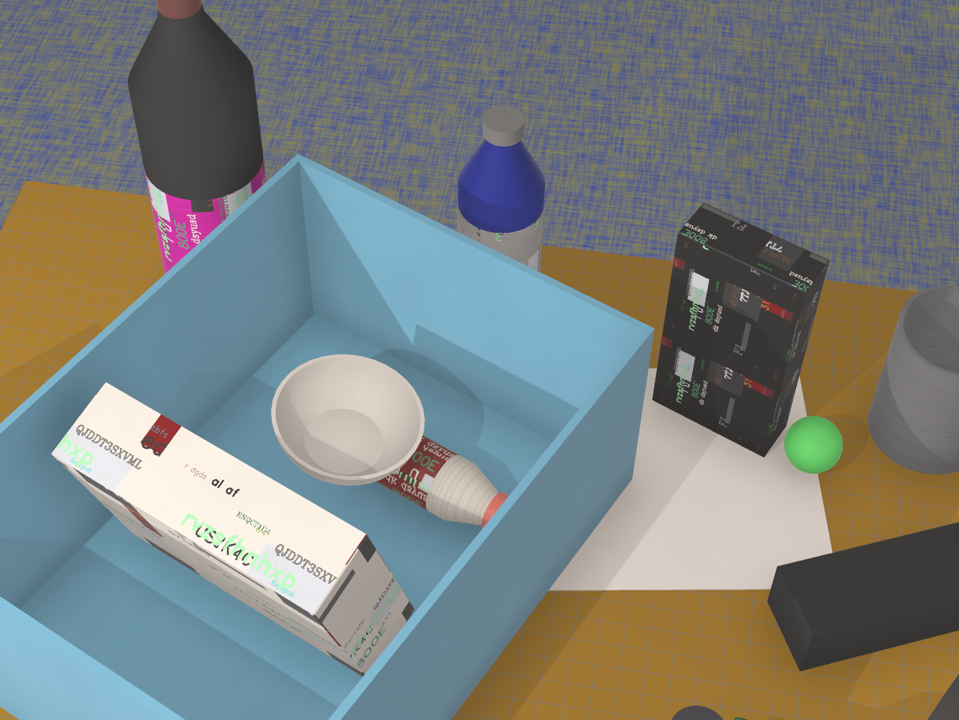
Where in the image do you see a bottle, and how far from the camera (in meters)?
[194,126], 1.109 meters

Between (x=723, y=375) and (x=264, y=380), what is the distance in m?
0.354

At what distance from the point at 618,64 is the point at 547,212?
380mm

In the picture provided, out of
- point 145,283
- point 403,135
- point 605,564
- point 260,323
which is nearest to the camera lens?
point 605,564

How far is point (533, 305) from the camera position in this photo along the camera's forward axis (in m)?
1.119

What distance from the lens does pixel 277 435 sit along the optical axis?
43.43 inches

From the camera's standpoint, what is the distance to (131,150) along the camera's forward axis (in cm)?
255.9

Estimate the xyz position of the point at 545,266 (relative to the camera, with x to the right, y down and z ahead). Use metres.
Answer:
(0.055, -0.078, 1.339)

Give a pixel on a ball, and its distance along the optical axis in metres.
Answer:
(813, 444), 1.173 metres

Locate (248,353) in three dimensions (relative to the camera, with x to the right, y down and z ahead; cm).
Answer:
(-17.7, -0.5, 123.1)

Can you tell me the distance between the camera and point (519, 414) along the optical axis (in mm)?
1219

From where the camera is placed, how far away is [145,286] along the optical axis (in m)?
1.318

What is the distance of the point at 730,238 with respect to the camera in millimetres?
1103

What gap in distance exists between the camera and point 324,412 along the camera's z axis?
3.808 ft

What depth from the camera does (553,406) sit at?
1185mm

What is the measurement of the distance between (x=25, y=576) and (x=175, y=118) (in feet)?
1.084

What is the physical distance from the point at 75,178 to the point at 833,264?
3.866 feet

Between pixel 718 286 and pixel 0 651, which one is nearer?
pixel 0 651
